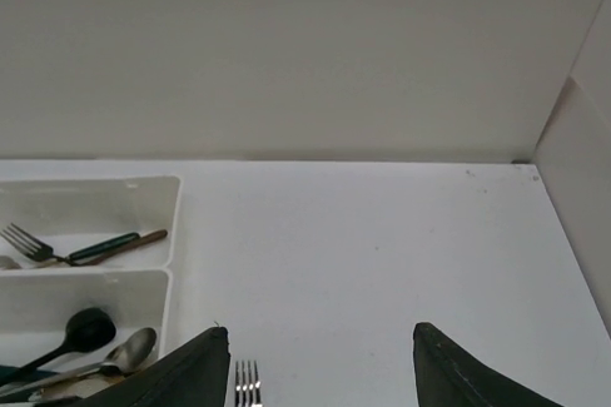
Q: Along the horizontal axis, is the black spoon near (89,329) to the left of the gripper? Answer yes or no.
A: Yes
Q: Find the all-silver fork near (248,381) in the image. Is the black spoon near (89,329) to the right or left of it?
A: Left
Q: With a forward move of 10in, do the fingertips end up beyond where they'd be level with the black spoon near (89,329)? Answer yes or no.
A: Yes
